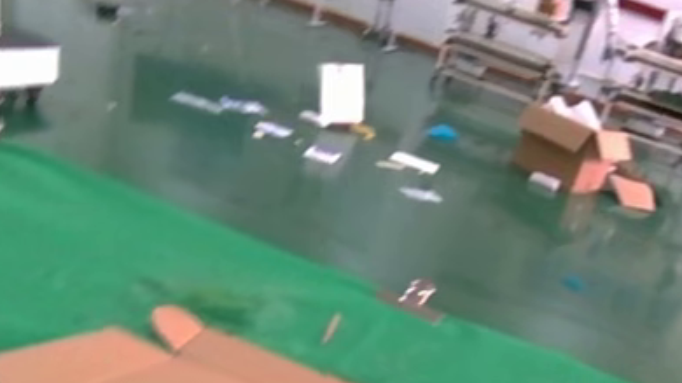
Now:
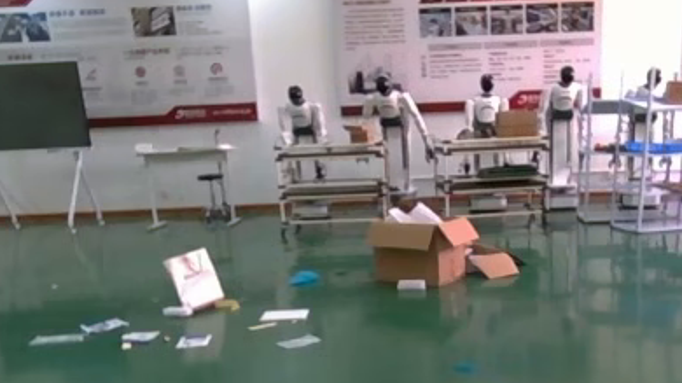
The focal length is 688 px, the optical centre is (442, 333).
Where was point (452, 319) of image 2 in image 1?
[568, 230]
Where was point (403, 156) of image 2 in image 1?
[579, 45]
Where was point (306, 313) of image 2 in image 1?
[435, 169]
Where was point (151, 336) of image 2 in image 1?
[283, 134]
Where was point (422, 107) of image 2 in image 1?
[621, 1]
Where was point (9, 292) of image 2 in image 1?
[161, 39]
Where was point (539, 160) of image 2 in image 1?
out of view
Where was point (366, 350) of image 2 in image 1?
[478, 228]
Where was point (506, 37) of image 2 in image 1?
out of view
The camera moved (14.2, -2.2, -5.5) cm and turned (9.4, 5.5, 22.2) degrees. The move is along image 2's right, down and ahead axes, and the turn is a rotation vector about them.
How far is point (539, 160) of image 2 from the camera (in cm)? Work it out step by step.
In image 1: out of view, so can't triangulate
Depth by eye ~ 625.9 cm
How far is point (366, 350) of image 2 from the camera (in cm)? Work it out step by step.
In image 1: (478, 228)
Lens distortion: small
Corrected for the turn = (478, 228) rotated by (-9.4, -5.5, -22.2) degrees = (393, 346)
Shift in x = 393 - 366 = 27 px
Pixels from centre = 393 - 442 = -49 px
Depth = (focal length * move right - pixels from centre * move ahead) / shift = (688 * 14.2 - (-49) * (-5.5)) / 27 = (9769.6 - 269.5) / 27 = 9500.1 / 27 = 351.9 cm
